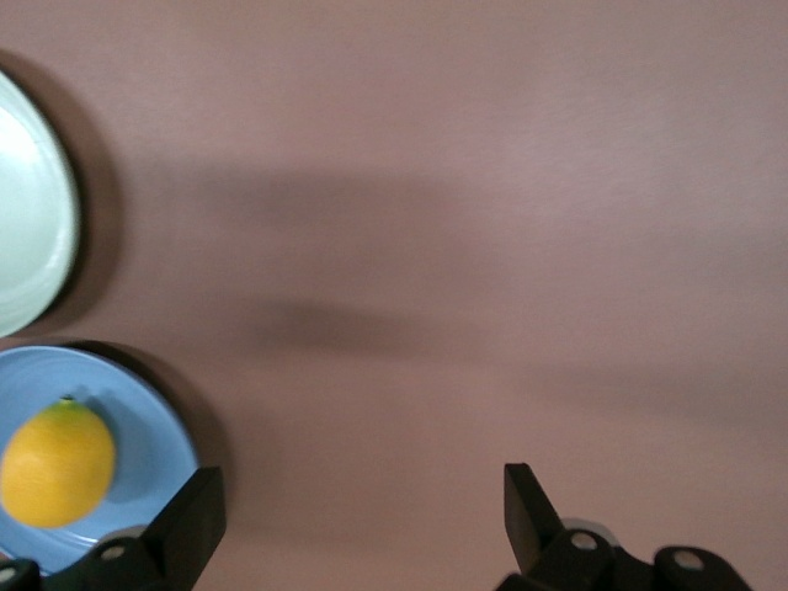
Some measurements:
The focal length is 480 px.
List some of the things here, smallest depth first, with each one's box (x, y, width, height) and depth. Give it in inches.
- yellow lemon: [0, 396, 116, 132]; 12.0 in
- pale green plate: [0, 73, 79, 263]; 12.2 in
- blue plate: [0, 346, 198, 228]; 13.9 in

